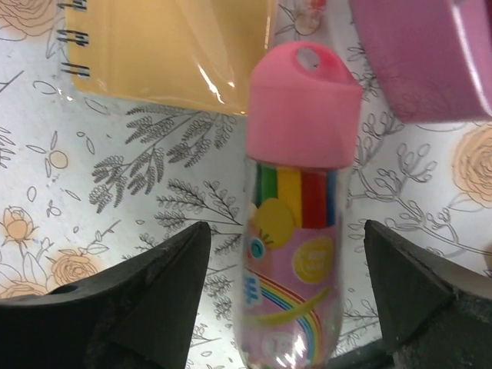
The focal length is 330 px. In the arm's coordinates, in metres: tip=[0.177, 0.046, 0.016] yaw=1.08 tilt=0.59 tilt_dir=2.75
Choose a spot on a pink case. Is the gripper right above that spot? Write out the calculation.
Pink case: pixel (444, 84)
Going straight down, the gripper lands at: (286, 229)
Gap right in the picture ~ 0.048 m
Gap up in the picture ~ 0.061 m
Picture right, in the arm's axes = (cos(yaw), sin(yaw)) = (cos(1.08), sin(1.08)) = (0.471, 0.882)
Picture up, in the arm's axes = (-sin(yaw), cos(yaw)) = (-0.882, 0.471)
Move = gap right * picture right + gap up * picture up = 0.048 * (0.471, 0.882) + 0.061 * (-0.882, 0.471) = (-0.031, 0.071) m
New position = tip + move = (0.177, 0.046) + (-0.031, 0.071) = (0.146, 0.117) m
Distance to move = sqrt((-0.031)**2 + 0.071**2) = 0.077 m
Lined up (within 0.02 m)? 0.077 >= 0.02, so no
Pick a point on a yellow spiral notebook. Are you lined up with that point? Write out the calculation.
Yellow spiral notebook: pixel (161, 51)
Going straight down, the gripper lands at: (286, 229)
Gap right in the picture ~ -0.052 m
Gap up in the picture ~ 0.076 m
Picture right, in the arm's axes = (cos(yaw), sin(yaw)) = (cos(1.08), sin(1.08)) = (0.471, 0.882)
Picture up, in the arm's axes = (-sin(yaw), cos(yaw)) = (-0.882, 0.471)
Move = gap right * picture right + gap up * picture up = -0.052 * (0.471, 0.882) + 0.076 * (-0.882, 0.471) = (-0.092, -0.010) m
New position = tip + move = (0.177, 0.046) + (-0.092, -0.010) = (0.085, 0.036) m
Distance to move = sqrt((-0.092)**2 + (-0.010)**2) = 0.093 m
Lined up (within 0.02 m)? 0.093 >= 0.02, so no
